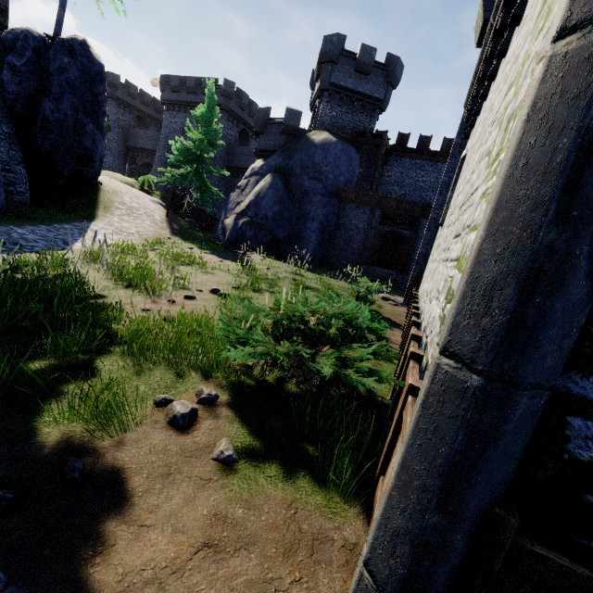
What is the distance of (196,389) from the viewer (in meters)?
3.74

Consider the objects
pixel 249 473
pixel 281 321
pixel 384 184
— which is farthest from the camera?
pixel 384 184

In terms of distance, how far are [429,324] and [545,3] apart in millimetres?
4202

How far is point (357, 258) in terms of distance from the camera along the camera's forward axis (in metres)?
21.9

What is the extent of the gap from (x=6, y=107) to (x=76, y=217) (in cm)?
522

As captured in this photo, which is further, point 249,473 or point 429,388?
point 249,473

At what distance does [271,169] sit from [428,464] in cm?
2451

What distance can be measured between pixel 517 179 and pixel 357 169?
79.5 feet

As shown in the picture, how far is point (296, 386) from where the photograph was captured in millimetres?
4383

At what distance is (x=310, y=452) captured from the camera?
3.13 metres

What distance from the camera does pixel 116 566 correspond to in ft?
5.90

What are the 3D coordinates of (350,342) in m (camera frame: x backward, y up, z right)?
(-4.62, -0.71, 0.84)

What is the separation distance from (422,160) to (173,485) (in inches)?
1159

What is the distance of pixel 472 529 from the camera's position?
140cm

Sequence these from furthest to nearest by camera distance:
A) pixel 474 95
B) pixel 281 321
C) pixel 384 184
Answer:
1. pixel 384 184
2. pixel 474 95
3. pixel 281 321

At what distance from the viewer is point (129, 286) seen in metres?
7.11

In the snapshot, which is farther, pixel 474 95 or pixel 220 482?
pixel 474 95

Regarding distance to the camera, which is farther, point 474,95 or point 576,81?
point 474,95

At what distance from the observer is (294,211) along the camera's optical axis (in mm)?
21453

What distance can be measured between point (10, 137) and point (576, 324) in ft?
68.0

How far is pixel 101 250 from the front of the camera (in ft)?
19.6

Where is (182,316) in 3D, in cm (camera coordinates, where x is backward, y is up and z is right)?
(-548, -37, -210)

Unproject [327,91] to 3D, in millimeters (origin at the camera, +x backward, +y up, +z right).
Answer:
(-24500, 16959, 2565)
